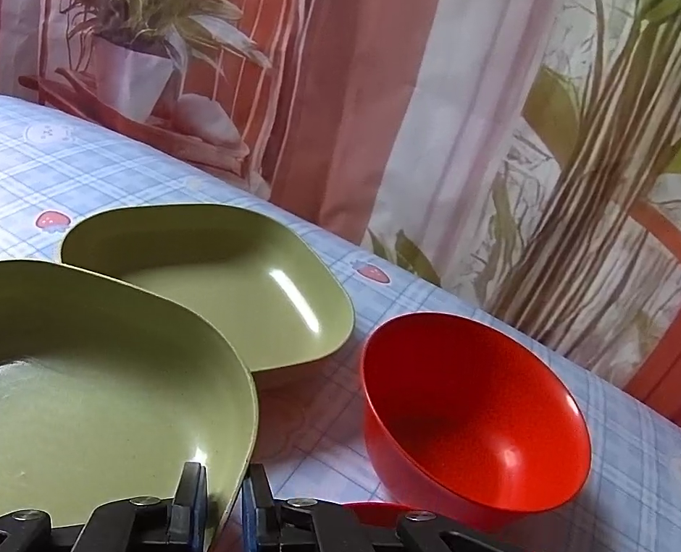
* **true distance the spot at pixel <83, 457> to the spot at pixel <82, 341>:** 44 millimetres
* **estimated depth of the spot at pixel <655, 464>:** 321 millimetres
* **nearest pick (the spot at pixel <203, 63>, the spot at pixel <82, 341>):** The spot at pixel <82, 341>
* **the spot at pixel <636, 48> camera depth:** 348 millimetres
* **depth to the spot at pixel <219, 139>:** 575 millimetres
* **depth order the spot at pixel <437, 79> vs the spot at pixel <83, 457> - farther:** The spot at pixel <437, 79>
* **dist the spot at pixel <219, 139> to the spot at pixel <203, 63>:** 88 millimetres
